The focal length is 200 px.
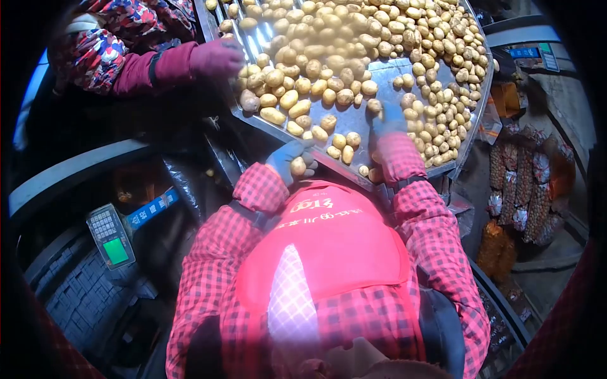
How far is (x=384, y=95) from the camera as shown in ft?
1.584

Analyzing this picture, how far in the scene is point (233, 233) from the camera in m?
0.342

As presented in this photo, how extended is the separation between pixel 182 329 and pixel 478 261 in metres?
2.100

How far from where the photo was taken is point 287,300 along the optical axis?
147 millimetres

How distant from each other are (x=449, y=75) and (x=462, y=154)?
0.902ft

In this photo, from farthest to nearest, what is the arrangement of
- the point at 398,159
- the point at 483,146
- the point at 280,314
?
the point at 483,146, the point at 398,159, the point at 280,314

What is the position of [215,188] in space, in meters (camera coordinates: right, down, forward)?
(-0.438, -0.026, 0.860)

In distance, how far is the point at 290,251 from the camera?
195 millimetres

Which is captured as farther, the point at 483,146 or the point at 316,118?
the point at 483,146

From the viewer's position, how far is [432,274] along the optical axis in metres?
0.215

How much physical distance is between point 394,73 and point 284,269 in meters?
0.582

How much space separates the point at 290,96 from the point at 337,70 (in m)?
0.151

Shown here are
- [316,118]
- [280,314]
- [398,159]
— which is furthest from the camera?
[316,118]

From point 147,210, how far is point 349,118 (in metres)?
0.896

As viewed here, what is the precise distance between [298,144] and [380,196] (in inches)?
9.80

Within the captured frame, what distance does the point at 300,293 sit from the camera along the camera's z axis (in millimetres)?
154

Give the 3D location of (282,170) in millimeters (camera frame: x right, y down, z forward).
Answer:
(-51, -49, 407)

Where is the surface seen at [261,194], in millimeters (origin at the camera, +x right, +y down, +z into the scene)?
(-90, 1, 378)

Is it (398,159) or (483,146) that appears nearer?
(398,159)

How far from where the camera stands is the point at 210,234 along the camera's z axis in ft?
1.090

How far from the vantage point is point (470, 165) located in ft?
3.789

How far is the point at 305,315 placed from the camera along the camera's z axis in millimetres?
137
